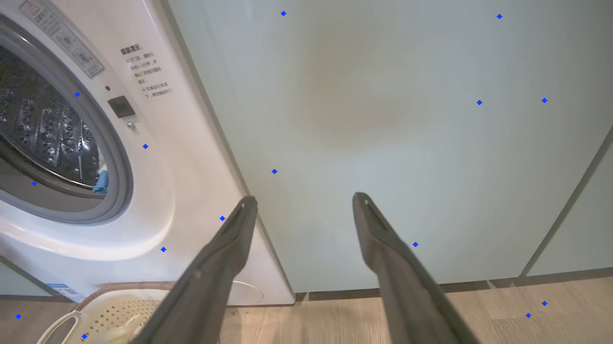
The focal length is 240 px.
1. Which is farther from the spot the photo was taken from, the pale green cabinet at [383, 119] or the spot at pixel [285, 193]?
the spot at pixel [285, 193]
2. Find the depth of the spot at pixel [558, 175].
~27.2 cm
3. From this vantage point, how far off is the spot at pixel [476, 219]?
~32.3 cm
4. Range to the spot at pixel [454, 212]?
~31.5 cm
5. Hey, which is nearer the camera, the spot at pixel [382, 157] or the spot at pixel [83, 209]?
the spot at pixel [382, 157]
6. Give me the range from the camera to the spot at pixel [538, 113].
~22.7 cm
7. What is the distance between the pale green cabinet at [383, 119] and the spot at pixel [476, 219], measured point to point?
~21.9 cm
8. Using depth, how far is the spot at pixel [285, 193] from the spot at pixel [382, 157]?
~12.8 cm
